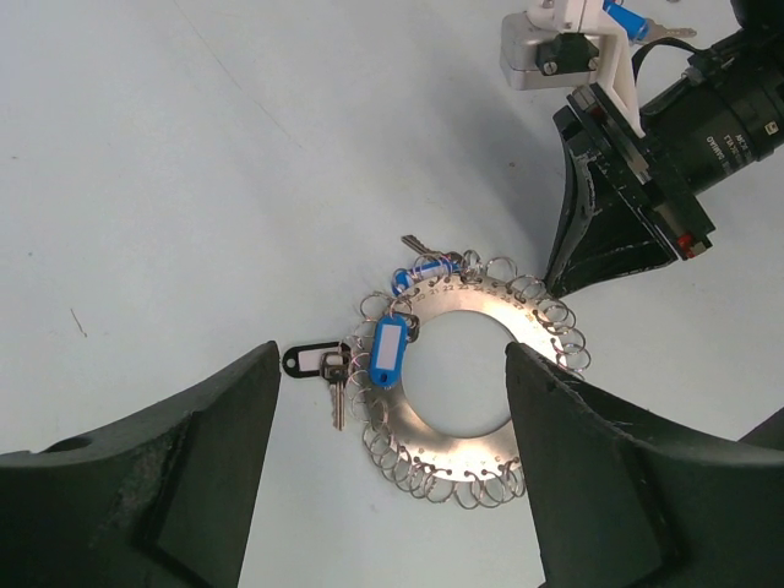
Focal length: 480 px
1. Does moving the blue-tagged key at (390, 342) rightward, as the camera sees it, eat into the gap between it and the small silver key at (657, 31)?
yes
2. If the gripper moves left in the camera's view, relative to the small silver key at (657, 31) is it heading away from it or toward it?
away from it
